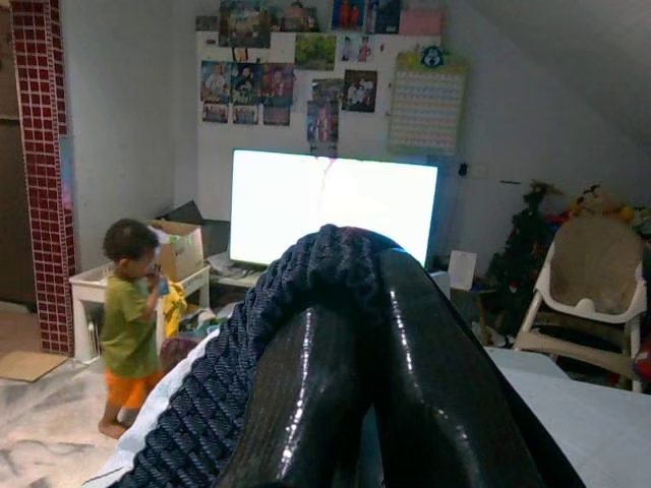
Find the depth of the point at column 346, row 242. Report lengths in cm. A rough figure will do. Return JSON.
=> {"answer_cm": 8}
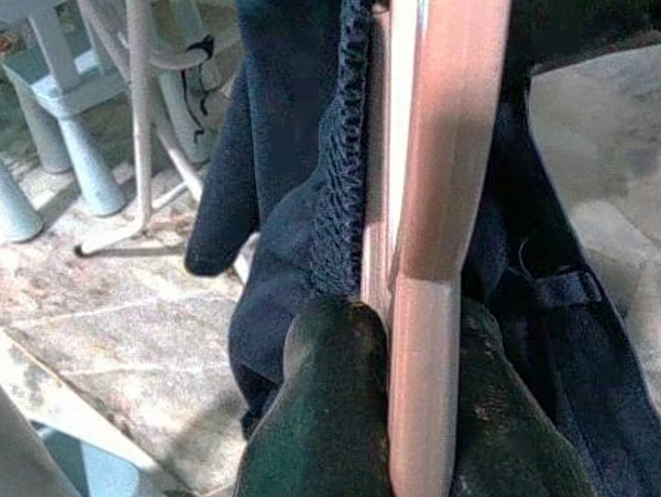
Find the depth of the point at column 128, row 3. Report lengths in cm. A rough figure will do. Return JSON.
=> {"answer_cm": 76}
